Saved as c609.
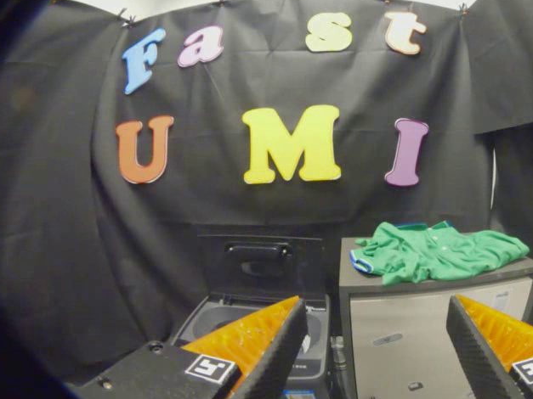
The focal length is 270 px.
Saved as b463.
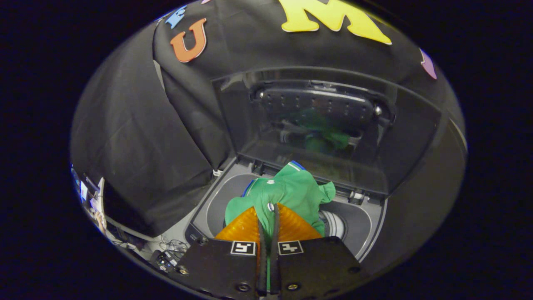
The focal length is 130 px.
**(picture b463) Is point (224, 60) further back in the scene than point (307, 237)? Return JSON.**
{"result": true}

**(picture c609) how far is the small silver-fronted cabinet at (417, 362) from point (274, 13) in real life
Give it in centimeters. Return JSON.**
{"result_cm": 148.0}

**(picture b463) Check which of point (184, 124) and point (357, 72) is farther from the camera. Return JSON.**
{"result": "point (184, 124)"}

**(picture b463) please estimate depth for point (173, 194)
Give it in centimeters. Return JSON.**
{"result_cm": 91.8}

